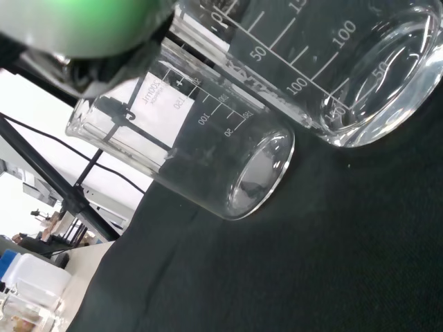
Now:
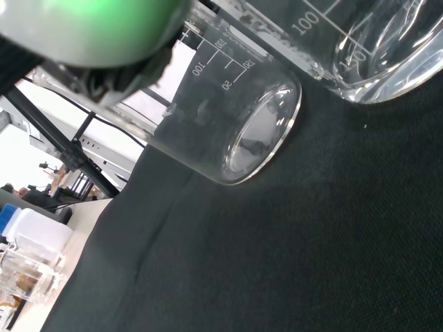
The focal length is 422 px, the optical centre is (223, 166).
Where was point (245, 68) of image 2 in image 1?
[244, 118]
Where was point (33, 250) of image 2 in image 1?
[33, 295]
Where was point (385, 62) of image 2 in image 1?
[363, 113]
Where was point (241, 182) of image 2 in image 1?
[244, 217]
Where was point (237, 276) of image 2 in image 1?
[244, 297]
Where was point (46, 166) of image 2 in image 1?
[38, 213]
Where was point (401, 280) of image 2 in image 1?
[380, 283]
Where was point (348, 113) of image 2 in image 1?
[334, 156]
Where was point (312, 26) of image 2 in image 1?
[302, 88]
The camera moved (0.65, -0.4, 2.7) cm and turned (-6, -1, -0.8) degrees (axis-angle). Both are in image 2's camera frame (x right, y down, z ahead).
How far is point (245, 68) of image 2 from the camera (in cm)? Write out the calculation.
Match in image 1: (244, 118)
Lens distortion: small
Corrected for the turn = (244, 118) rotated by (6, 1, 0.8) degrees = (253, 73)
Shift in x = 253 − 245 = 8 px, too small to triangulate
Estimated depth ≈ 20.8 cm
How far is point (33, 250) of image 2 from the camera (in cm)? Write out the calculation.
Match in image 1: (33, 295)
Lens distortion: small
Corrected for the turn = (33, 295) rotated by (6, 1, 0.8) degrees = (45, 245)
Shift in x = 45 − 33 = 12 px
Pixels from centre = 45 − 223 = -178 px
Depth = (focal length × move right − pixels from centre × move ahead) ÷ shift = (422 × 0.65 − (-178) × 2.7) ÷ 12 = (274.3 − (-480.6)) ÷ 12 = 754.9 ÷ 12 = 62.9 cm
